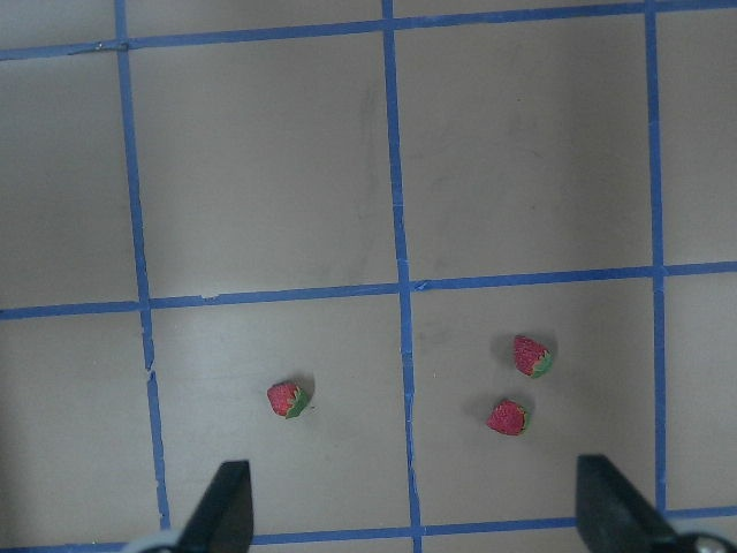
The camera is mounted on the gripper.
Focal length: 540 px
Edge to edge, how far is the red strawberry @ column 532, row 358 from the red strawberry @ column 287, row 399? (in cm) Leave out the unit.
19.4
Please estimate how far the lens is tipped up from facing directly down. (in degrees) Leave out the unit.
5
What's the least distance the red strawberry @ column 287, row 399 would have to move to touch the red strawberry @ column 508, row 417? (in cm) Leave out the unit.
16.6
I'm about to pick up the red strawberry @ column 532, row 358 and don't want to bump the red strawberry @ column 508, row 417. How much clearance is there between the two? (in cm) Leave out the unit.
2.8
